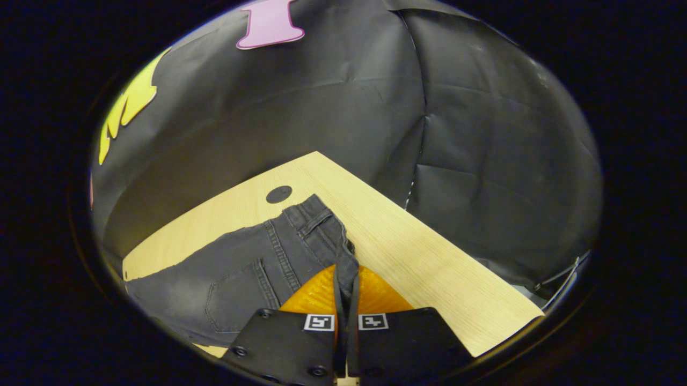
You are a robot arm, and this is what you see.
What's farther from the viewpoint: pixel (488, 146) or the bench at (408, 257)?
I think pixel (488, 146).
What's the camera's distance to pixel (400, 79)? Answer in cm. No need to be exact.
About 40 centimetres.
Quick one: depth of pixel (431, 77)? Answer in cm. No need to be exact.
Roughly 39 centimetres.
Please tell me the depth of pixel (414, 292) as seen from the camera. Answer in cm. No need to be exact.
Pixel (414, 292) sits about 13 centimetres away.
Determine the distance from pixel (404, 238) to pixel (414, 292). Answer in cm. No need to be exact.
About 7 centimetres apart.
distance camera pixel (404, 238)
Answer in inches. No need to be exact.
Around 7 inches.
